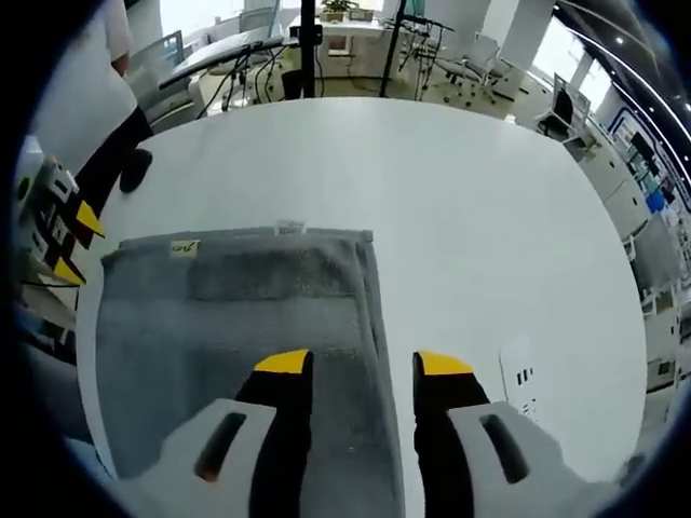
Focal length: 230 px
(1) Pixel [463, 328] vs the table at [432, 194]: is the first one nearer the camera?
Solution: yes
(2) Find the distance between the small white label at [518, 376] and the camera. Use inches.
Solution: The depth is 6.4 in.
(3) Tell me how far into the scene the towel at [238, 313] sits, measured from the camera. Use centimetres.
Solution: It's 17.3 cm away.
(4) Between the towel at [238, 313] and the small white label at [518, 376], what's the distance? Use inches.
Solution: The distance is about 11.0 in.
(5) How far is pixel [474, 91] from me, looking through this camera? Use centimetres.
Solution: Its depth is about 227.3 cm.
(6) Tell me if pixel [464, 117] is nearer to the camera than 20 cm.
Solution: no
